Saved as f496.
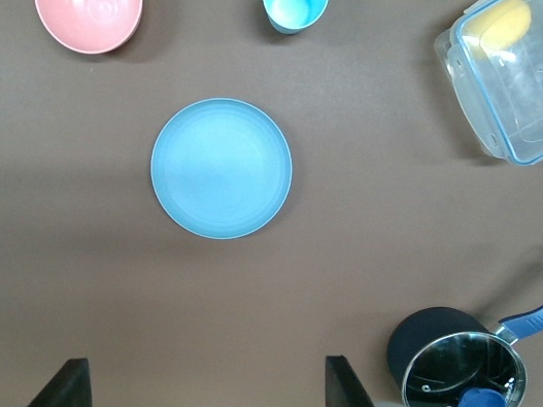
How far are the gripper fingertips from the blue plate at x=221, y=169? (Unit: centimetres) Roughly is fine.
I'd put it at 44 cm.

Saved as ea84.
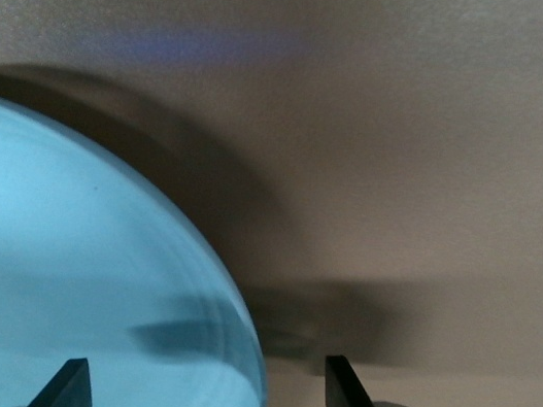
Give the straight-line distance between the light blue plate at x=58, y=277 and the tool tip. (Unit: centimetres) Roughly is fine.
approx 7 cm

